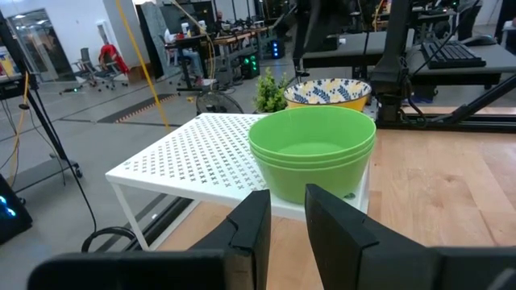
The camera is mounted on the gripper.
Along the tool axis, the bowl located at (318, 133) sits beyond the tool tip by 203 mm.
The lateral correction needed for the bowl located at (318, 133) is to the right.
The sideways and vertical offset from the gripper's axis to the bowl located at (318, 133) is 58 mm to the right and 35 mm down.
